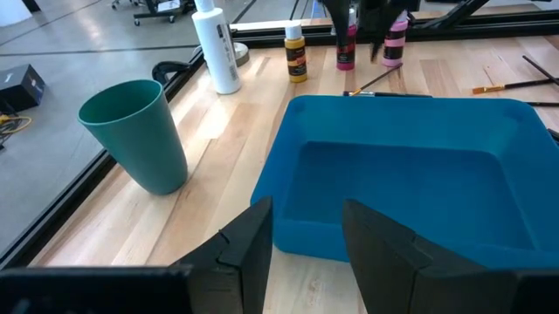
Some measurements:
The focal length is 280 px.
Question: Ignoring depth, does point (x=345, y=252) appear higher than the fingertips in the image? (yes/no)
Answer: no

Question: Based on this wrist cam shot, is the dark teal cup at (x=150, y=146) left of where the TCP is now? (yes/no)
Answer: yes

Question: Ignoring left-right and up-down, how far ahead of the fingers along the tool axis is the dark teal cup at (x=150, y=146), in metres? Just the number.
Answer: 0.193

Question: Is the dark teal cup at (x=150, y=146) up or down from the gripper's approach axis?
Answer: down

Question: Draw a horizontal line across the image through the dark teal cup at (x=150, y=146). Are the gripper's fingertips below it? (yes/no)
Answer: yes

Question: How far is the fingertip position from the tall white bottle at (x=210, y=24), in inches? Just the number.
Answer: 16.2

